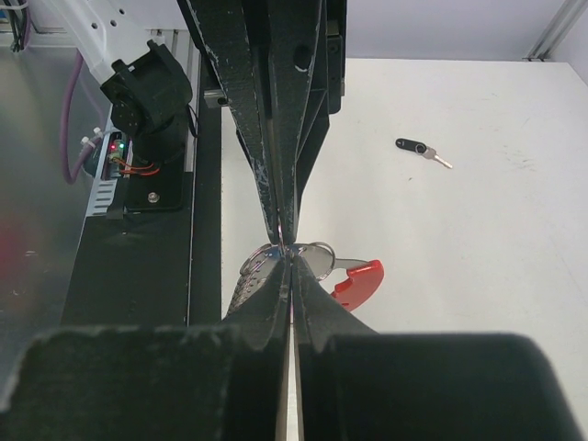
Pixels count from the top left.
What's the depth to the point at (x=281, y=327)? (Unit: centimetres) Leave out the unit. 8.0
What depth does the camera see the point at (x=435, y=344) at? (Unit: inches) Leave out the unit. 1.3
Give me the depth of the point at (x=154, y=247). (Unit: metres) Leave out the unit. 0.423
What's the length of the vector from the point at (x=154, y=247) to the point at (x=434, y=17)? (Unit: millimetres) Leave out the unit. 682
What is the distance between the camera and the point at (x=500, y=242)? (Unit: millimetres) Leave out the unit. 477
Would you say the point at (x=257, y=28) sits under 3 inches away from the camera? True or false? False
